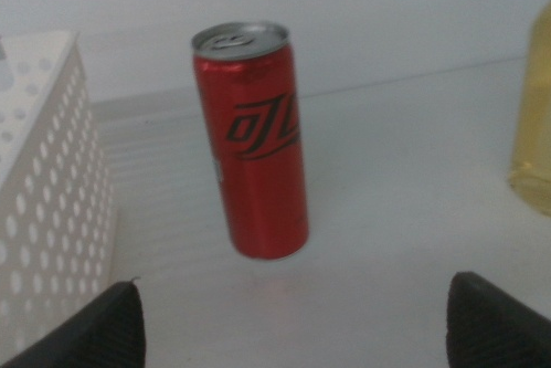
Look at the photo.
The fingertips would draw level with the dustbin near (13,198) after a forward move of 0.08 m.
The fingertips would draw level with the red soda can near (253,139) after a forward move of 0.16 m.
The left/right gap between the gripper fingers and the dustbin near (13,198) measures 0.11 m to the left.
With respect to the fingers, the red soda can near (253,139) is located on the left.
